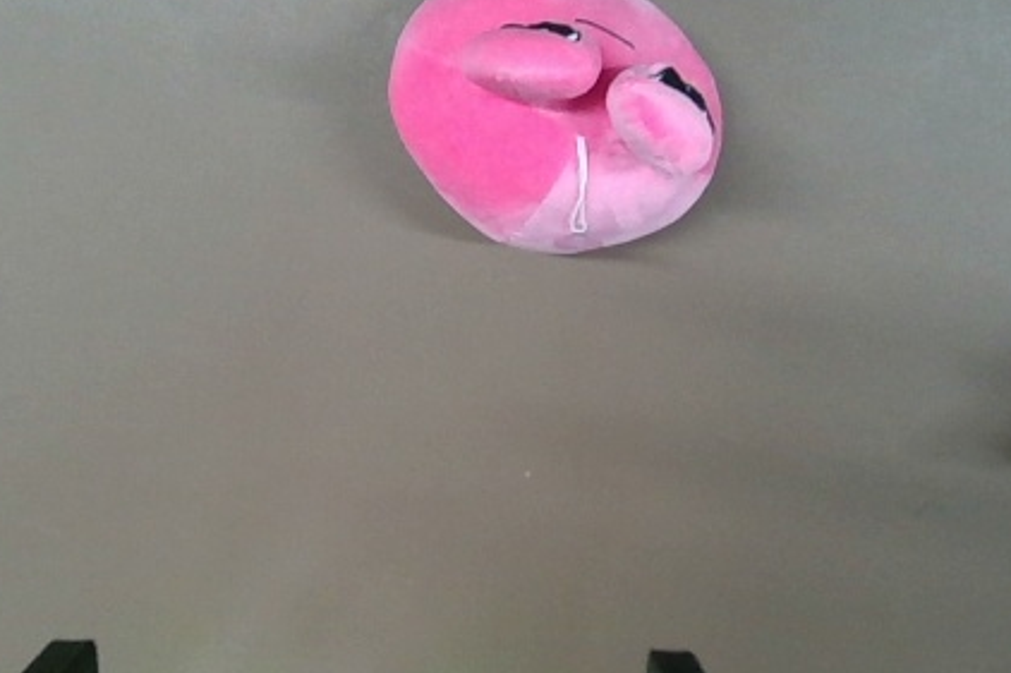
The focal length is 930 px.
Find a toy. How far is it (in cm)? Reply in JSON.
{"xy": [554, 101], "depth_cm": 42.5}
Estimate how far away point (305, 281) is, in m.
0.617
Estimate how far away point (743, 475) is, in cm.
62.6
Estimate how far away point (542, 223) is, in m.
0.487
